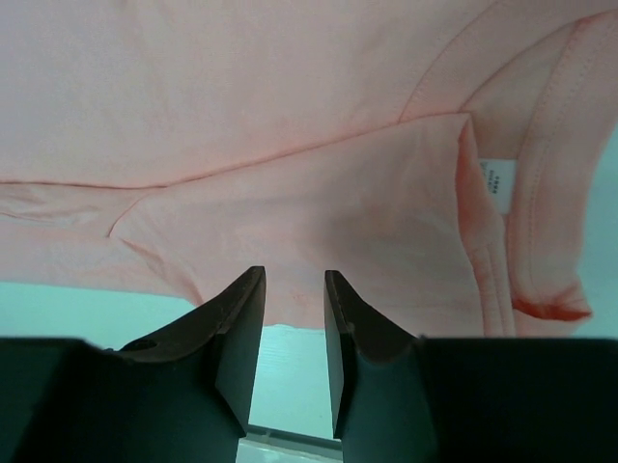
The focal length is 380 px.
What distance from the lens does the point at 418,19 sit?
140 mm

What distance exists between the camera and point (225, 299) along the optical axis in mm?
109

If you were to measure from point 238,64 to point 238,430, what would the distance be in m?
0.148

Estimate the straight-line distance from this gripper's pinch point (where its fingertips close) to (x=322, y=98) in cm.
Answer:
8.2

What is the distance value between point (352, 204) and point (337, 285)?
0.080 metres

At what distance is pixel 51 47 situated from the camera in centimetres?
19.4

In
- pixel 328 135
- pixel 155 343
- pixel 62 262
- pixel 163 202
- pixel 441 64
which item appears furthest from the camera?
pixel 62 262

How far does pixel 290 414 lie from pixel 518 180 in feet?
0.956

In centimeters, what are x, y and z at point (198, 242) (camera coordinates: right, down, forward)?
(-7.3, 0.3, 24.9)

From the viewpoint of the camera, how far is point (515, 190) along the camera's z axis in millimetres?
166

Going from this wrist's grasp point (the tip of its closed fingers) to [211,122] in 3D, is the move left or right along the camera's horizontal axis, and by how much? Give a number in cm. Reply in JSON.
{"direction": "left", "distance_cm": 4.3}

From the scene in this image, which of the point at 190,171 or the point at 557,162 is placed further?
the point at 190,171

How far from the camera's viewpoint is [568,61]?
0.439ft

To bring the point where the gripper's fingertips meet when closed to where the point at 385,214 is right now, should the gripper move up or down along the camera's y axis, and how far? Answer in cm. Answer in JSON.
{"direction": "up", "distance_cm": 2.8}

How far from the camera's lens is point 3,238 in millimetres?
323

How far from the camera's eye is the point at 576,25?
0.127m

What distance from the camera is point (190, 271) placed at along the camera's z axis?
0.885 ft

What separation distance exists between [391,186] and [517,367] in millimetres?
156

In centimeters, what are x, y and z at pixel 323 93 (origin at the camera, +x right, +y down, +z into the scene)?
(0.6, -6.4, 16.7)

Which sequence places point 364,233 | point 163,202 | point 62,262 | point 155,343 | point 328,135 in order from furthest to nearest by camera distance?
point 62,262 → point 163,202 → point 364,233 → point 328,135 → point 155,343

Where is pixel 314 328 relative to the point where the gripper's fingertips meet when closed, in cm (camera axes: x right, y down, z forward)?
(1.0, 4.7, 11.6)

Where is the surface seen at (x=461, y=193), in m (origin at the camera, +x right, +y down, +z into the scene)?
(0.070, -0.020, 0.173)

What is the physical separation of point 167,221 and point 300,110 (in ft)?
0.404

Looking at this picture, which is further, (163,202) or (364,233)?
(163,202)

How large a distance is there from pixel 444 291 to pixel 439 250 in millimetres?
29

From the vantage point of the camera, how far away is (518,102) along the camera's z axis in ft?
0.480

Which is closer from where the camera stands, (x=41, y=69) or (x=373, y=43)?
(x=373, y=43)
